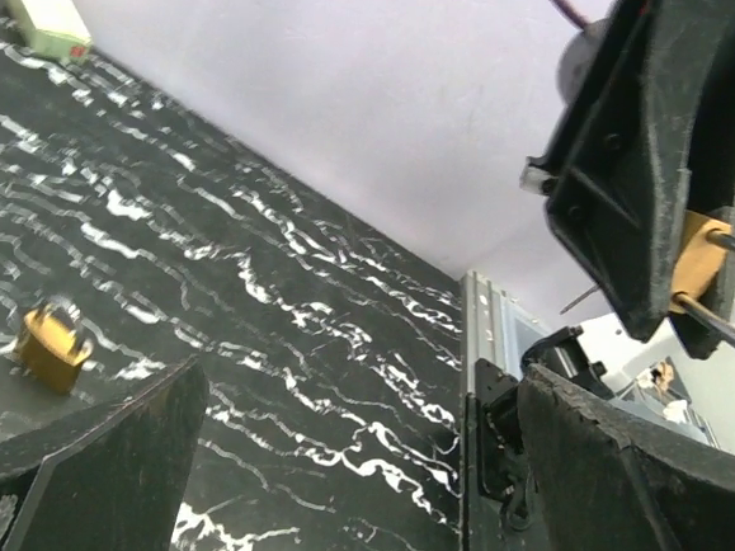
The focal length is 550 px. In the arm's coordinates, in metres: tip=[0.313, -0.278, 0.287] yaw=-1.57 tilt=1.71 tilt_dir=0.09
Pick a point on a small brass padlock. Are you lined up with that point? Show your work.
Small brass padlock: pixel (52, 344)
Going straight down, the gripper lands: below the picture
Error right in the picture ≈ -0.095 m
Error up in the picture ≈ 0.152 m
Picture right, in the arm's axes = (cos(yaw), sin(yaw)) = (cos(-1.57), sin(-1.57)) = (0.001, -1.000)
Picture up, in the arm's axes = (-sin(yaw), cos(yaw)) = (1.000, 0.001)
Move = error right × picture right + error up × picture up = -0.095 × (0.001, -1.000) + 0.152 × (1.000, 0.001) = (0.152, 0.095) m
New position = tip + move = (0.313, -0.278) + (0.152, 0.095) = (0.465, -0.183) m
Length of the move = √(0.152² + 0.095²) = 0.179 m
Lined up (within 0.02 m)? 0.179 ≥ 0.02, so no
